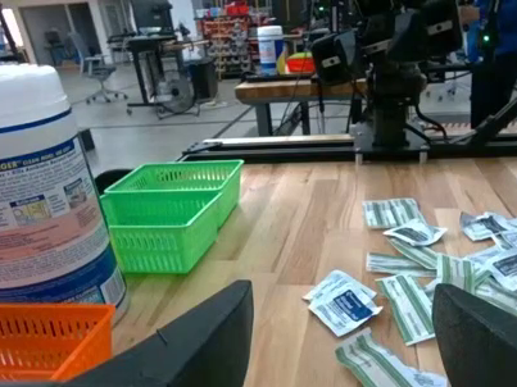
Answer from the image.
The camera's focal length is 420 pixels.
Question: I need to know whether the green-and-white strip at pixel <411, 303> is less than 40 centimeters from the hand's fingertips. Yes or no?
Answer: Yes.

